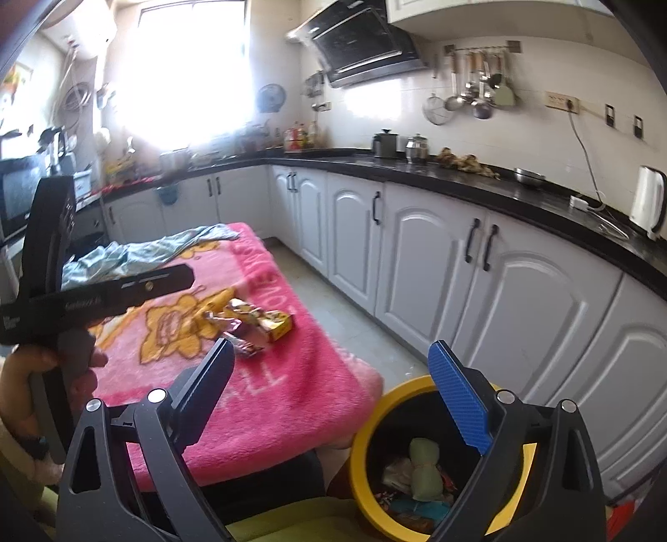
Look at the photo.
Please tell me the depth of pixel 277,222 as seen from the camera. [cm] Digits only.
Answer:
188.9
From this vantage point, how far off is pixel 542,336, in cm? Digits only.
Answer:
47.1
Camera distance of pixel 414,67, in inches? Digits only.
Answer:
39.3
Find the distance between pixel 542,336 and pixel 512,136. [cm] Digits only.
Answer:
86.0
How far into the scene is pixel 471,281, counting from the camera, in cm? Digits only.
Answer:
64.9
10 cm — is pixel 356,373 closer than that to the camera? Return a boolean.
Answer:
False
